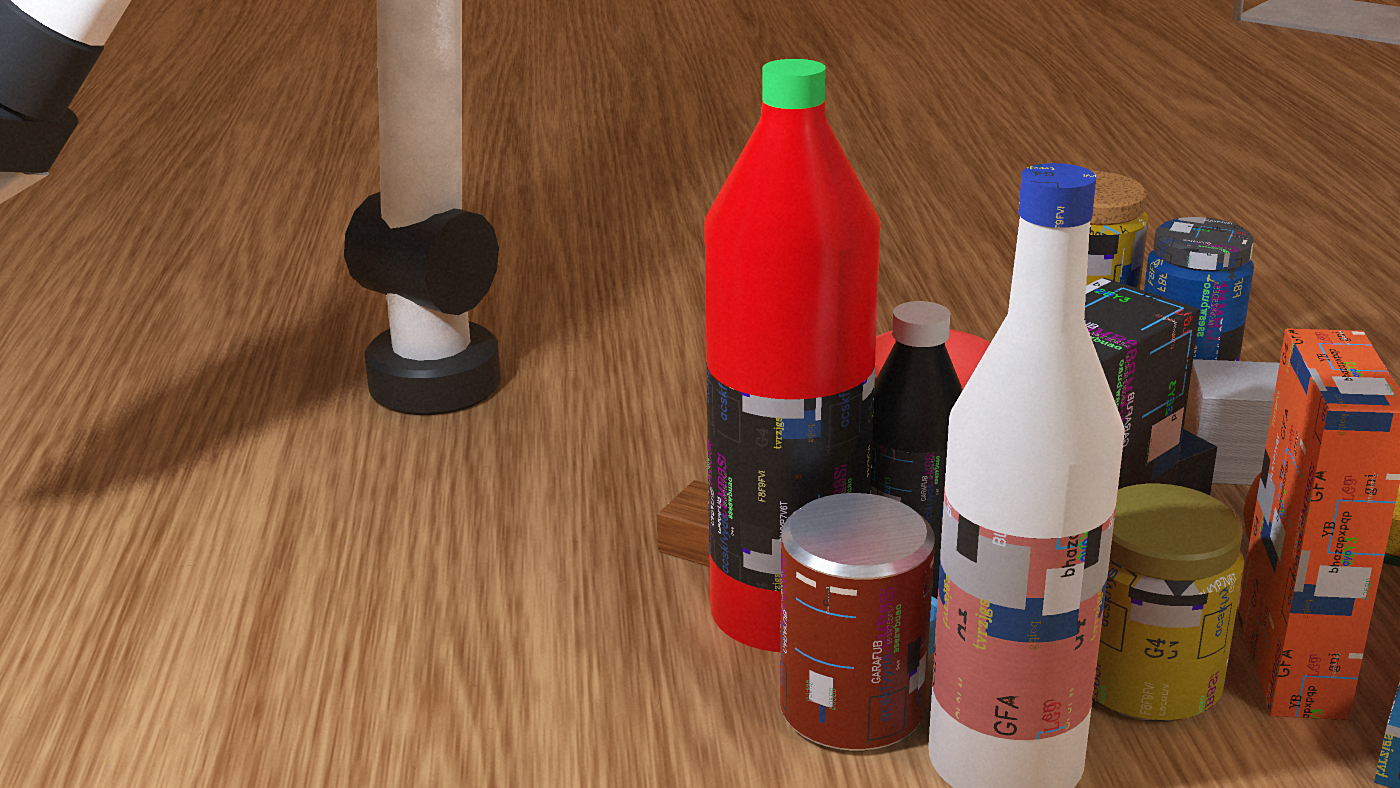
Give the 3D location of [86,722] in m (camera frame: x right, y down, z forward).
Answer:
(-0.316, 0.169, 0.825)

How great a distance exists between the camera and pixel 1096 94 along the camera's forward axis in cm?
176.8

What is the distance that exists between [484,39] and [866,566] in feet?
4.659

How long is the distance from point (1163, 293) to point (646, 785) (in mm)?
492

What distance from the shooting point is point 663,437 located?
42.77 inches

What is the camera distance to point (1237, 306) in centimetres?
103.5

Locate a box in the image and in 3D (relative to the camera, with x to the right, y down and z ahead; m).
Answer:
(1321, 521), at (0.295, 0.061, 0.760)

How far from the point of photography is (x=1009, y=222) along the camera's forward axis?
4.691 feet

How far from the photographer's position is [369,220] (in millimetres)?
1093

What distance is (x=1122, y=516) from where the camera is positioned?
797mm

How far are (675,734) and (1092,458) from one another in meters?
0.265

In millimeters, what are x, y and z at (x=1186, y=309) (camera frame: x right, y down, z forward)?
(260, -45, 856)

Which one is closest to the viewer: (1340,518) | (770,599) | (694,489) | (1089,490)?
(1089,490)

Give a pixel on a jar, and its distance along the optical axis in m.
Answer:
(1168, 603), 0.773 m

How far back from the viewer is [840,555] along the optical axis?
75.3cm

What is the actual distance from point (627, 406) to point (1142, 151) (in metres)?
0.724

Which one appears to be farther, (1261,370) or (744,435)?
(1261,370)

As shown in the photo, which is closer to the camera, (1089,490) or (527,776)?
(1089,490)

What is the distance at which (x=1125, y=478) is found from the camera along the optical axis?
86.2cm
